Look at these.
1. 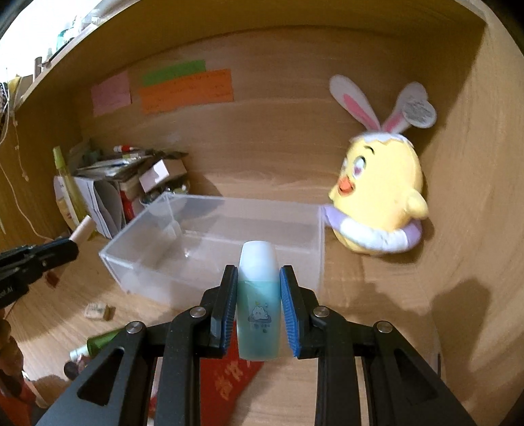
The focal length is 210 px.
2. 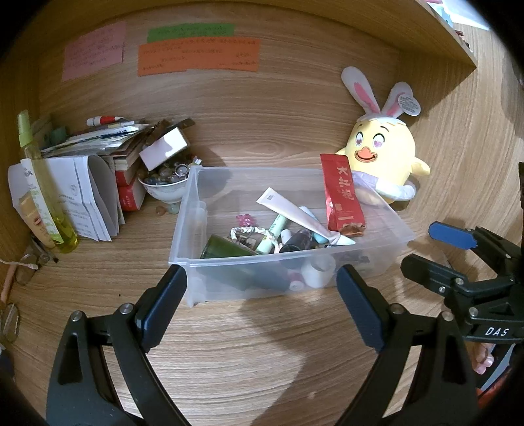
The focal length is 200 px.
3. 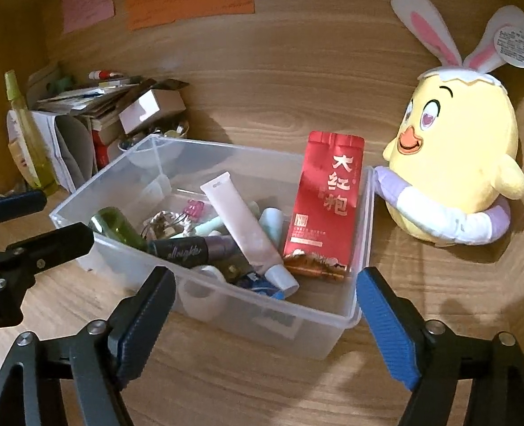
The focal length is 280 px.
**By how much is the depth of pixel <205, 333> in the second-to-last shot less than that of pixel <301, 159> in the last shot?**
9.7cm

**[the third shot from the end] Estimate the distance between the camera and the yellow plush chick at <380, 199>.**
22.5cm

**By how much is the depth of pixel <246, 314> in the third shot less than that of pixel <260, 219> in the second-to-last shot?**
14.0cm

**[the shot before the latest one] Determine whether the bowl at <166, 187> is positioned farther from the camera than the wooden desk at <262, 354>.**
yes

